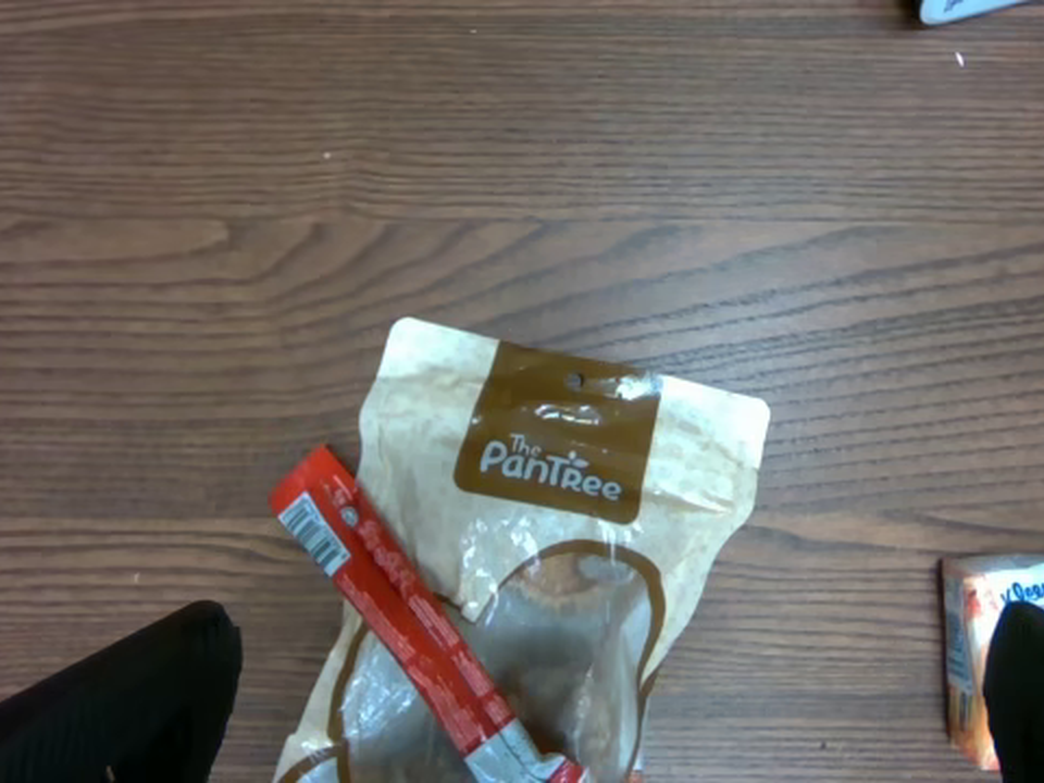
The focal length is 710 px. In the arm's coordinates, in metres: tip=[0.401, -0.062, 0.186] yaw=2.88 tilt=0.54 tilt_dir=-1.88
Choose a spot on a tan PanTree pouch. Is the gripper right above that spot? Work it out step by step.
Tan PanTree pouch: at (557, 475)
Where the gripper would land: (585, 525)
Error right in the picture ≈ -0.010 m
Error up in the picture ≈ 0.018 m
Picture right, in the arm's axes = (cos(yaw), sin(yaw)) = (cos(2.88), sin(2.88)) = (-0.966, 0.259)
Picture up, in the arm's axes = (-sin(yaw), cos(yaw)) = (-0.259, -0.966)
Move = error right × picture right + error up × picture up = -0.010 × (-0.966, 0.259) + 0.018 × (-0.259, -0.966) = (0.005, -0.020) m
Goal = tip + move = (0.401, -0.062) + (0.005, -0.020) = (0.406, -0.082) m
Distance to move = √(0.005² + (-0.020)²) = 0.021 m
Lined up (within 0.02 m)? 0.021 ≥ 0.02, so no
